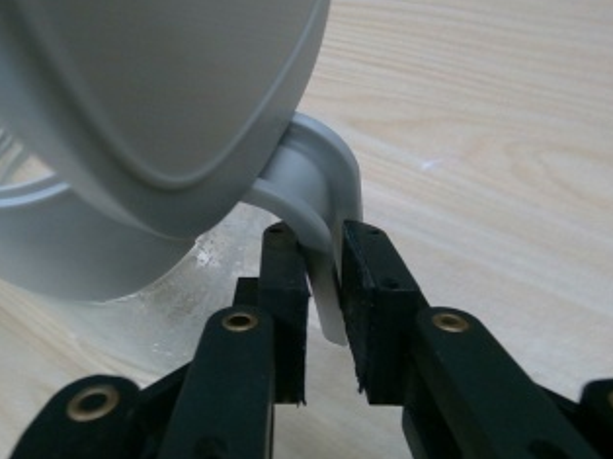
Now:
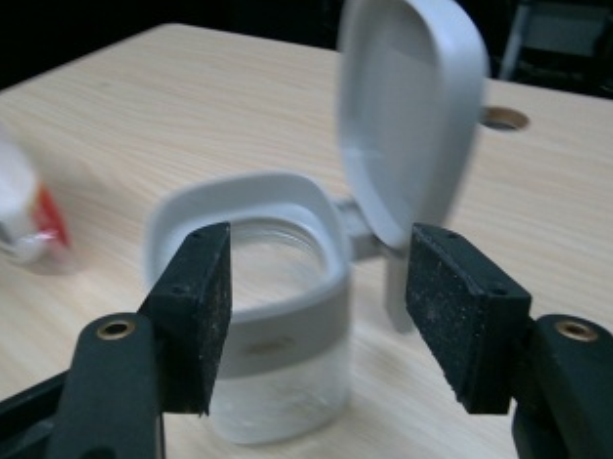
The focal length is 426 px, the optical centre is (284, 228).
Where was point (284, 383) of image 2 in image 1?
moved
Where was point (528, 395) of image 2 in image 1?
on the gripper
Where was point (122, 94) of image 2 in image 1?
out of view
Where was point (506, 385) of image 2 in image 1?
on the gripper
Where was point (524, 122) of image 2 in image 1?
out of view
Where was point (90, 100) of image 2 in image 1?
out of view
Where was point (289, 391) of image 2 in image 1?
moved
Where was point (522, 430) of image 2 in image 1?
on the gripper
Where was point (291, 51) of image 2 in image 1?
out of view
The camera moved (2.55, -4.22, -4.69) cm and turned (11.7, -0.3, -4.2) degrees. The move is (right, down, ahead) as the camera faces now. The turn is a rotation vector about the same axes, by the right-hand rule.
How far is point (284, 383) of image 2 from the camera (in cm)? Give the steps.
Same point in image 1: it moved, so can't triangulate
Estimated depth ~ 16.9 cm
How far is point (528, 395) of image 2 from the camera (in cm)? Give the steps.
Same point in image 1: it moves with the camera, so can't triangulate
Estimated depth ~ 6.7 cm
